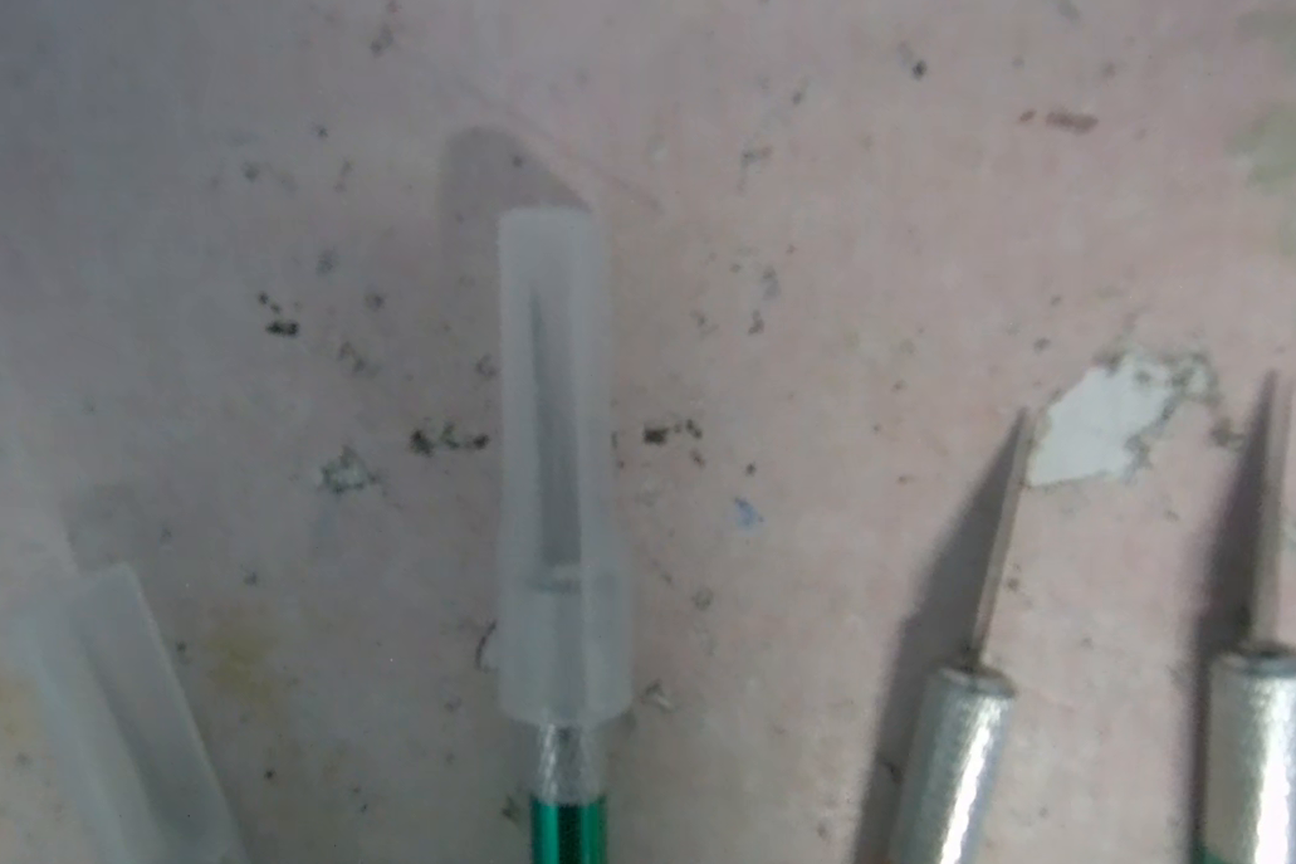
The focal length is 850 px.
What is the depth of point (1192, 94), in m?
0.07
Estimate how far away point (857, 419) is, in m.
0.08
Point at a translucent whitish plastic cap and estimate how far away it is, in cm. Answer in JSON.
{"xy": [126, 741], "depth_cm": 8.5}
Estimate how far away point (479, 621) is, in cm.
8.2
